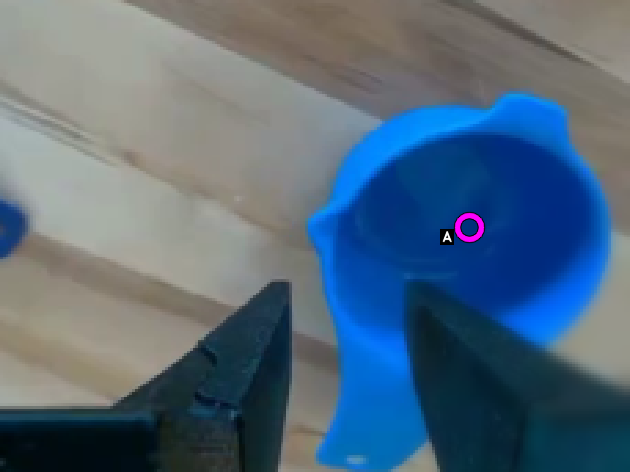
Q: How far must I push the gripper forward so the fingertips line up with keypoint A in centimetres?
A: 6.5 cm
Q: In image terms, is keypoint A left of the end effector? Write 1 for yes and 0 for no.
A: 0
